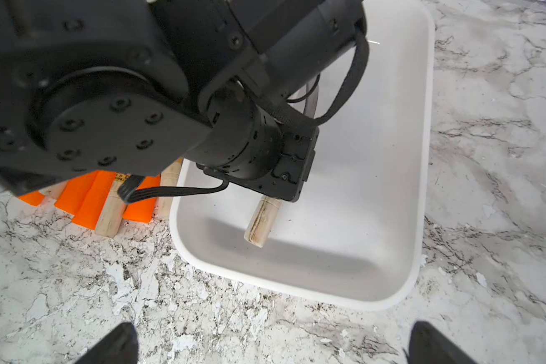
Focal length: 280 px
Q1. Please find the distance between the white storage box at (421, 148) and the gripper's fingertips. Measure in cm.
A1. About 26.6 cm straight-line.

